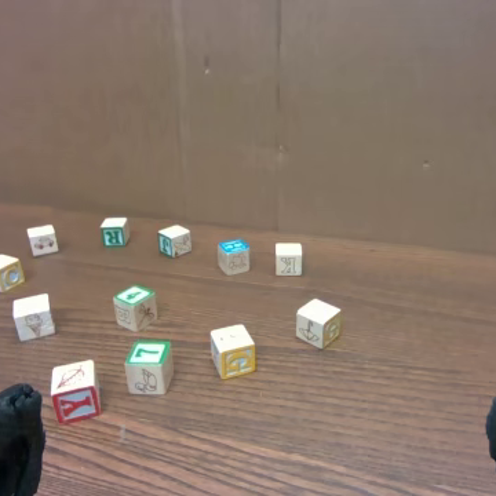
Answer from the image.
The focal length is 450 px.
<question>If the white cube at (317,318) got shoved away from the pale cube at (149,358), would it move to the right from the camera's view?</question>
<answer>Yes</answer>
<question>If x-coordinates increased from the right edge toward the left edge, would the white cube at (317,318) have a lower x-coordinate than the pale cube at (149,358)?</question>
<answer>Yes</answer>
